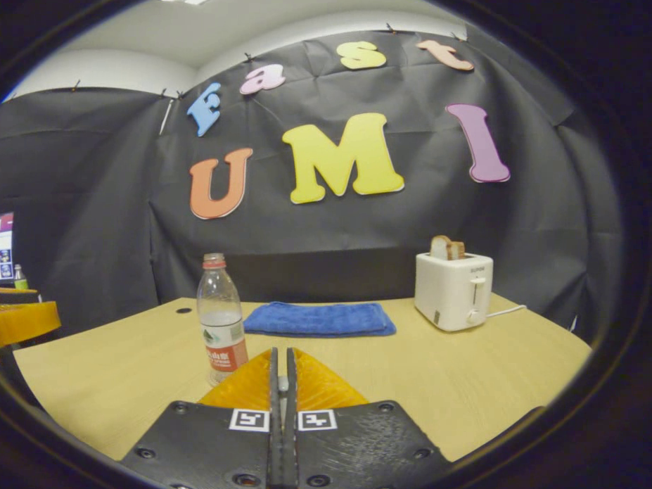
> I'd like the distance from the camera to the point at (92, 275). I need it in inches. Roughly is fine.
~24 in.
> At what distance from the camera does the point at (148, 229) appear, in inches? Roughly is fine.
~32 in.
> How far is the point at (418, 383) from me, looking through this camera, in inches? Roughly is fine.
~10 in.
